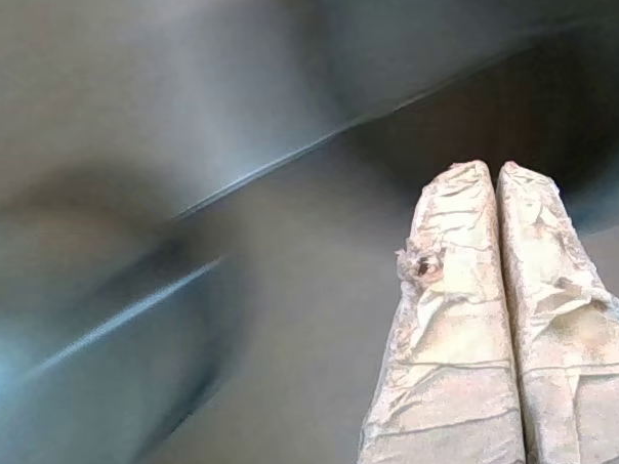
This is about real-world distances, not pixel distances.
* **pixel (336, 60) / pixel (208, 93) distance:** 11.6 cm
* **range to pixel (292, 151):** 60.4 cm
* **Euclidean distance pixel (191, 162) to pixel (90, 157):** 8.1 cm
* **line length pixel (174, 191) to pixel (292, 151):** 10.6 cm
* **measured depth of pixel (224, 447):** 60.8 cm
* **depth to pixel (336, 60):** 60.6 cm
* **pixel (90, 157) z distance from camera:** 60.2 cm
